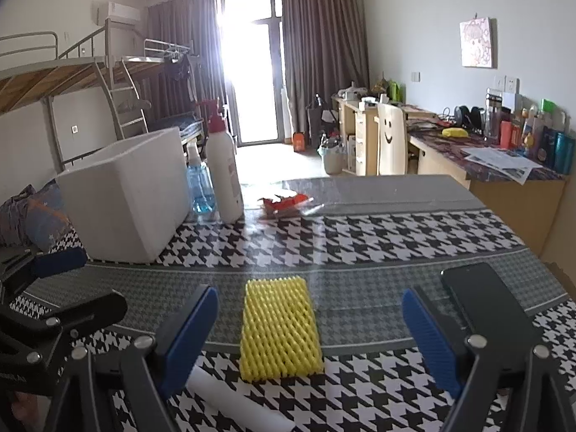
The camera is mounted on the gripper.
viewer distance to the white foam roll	15 centimeters
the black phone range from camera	22 centimeters
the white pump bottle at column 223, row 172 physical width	4 centimeters
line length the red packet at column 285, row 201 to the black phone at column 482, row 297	31 centimeters
